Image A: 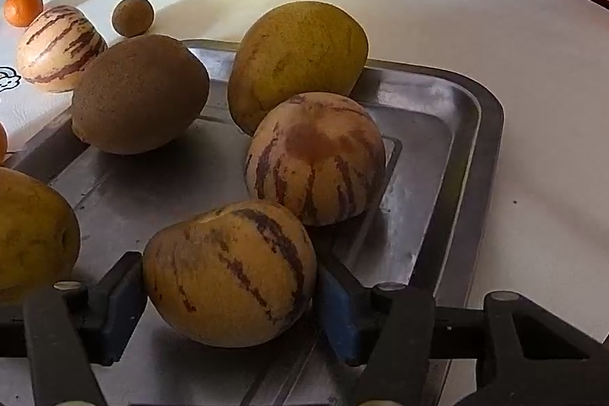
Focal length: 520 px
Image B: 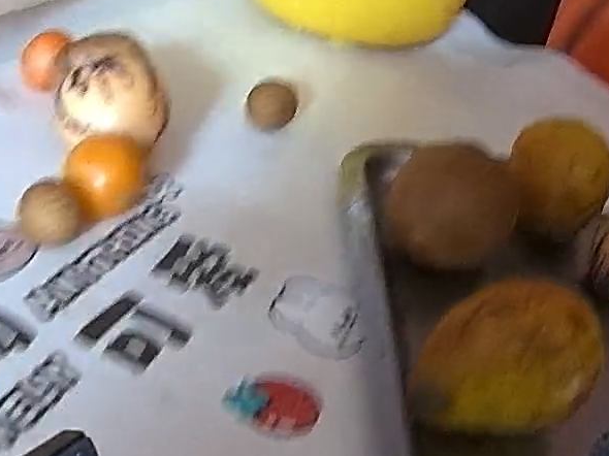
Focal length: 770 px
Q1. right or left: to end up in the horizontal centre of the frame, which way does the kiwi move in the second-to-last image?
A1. right

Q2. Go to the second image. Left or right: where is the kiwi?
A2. right

